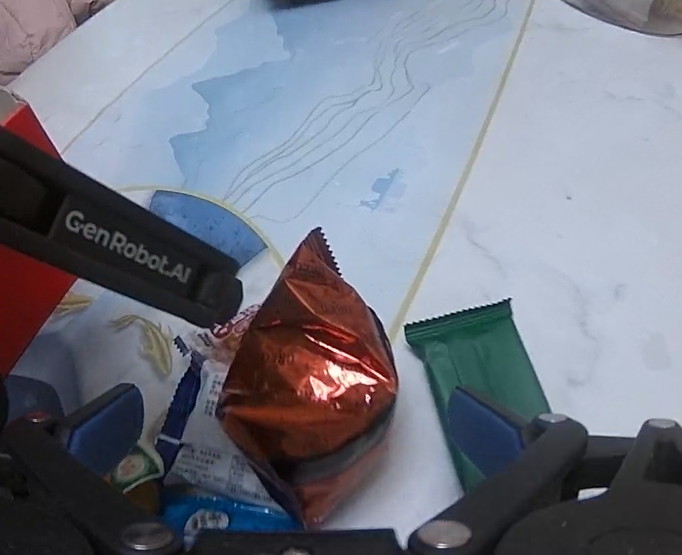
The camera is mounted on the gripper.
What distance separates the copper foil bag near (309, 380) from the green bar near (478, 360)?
4.0 inches
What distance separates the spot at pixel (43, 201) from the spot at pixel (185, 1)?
19.2 inches
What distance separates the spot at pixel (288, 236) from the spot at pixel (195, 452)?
5.0 inches
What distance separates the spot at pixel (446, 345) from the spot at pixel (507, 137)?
6.2 inches
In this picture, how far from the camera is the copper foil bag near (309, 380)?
5.4 inches
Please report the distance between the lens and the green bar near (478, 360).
8.3 inches
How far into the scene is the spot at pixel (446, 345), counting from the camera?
8.5 inches
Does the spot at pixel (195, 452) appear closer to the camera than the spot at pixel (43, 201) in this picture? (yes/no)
no
